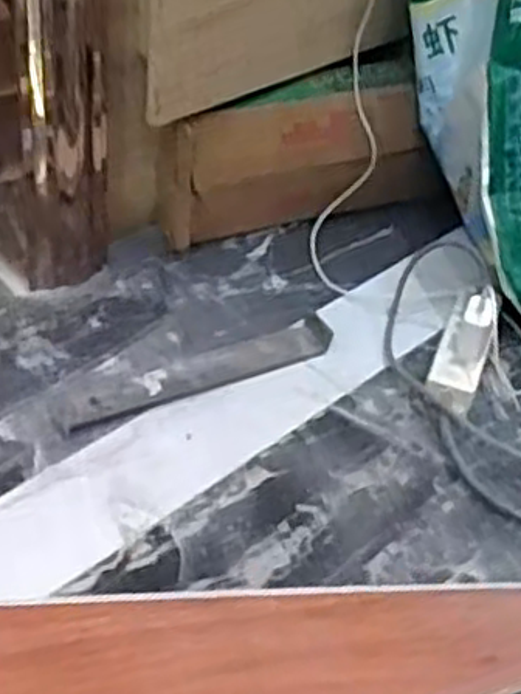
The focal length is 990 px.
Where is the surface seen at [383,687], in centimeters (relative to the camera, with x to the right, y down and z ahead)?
(5.2, 14.2, 42.9)

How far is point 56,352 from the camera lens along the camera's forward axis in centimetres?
107.6

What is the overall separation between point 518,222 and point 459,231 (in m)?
0.184

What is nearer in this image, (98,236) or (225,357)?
(225,357)

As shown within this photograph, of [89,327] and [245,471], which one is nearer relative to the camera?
[245,471]

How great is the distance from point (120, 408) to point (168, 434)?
57 mm

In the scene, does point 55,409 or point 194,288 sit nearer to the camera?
point 55,409

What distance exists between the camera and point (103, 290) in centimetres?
116.0

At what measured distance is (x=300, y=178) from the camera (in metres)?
1.228

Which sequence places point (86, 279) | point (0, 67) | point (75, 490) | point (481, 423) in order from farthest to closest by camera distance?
point (0, 67)
point (86, 279)
point (481, 423)
point (75, 490)

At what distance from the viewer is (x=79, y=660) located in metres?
0.394

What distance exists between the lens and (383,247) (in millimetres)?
1263

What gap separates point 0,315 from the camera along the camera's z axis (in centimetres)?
111.1

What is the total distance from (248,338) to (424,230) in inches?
12.39

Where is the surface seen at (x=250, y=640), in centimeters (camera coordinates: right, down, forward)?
(-0.4, 12.3, 42.7)

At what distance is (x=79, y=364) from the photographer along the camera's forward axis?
1.065 m

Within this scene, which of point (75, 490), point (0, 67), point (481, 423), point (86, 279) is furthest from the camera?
point (0, 67)

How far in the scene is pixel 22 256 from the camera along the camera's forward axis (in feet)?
3.891

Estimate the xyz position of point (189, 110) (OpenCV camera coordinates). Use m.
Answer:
(-0.080, -0.269, 1.108)

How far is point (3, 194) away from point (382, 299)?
1.745 feet

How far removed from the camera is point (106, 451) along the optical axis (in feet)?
3.215

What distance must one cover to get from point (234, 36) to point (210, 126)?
0.115m

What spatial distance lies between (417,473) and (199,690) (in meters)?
0.621
